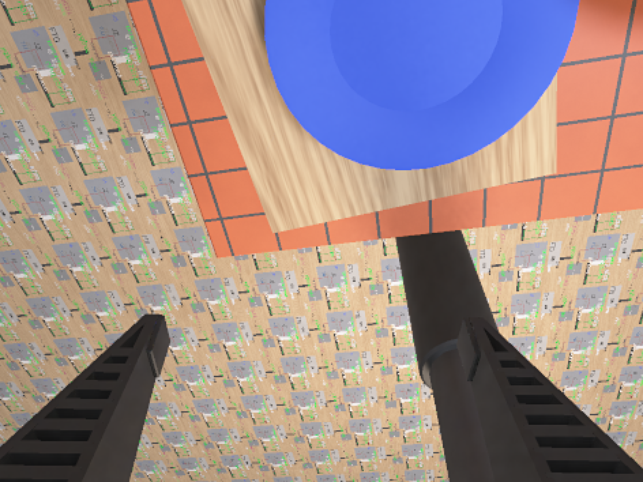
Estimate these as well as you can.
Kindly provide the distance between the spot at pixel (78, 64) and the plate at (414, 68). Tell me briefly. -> Close to 36.9 inches.
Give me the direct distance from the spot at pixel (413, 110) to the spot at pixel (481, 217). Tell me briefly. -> Approximately 4.6 inches.
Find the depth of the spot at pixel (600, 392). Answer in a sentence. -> That's 64.1 inches.
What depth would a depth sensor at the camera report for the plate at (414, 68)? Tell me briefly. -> 13.6 inches from the camera.
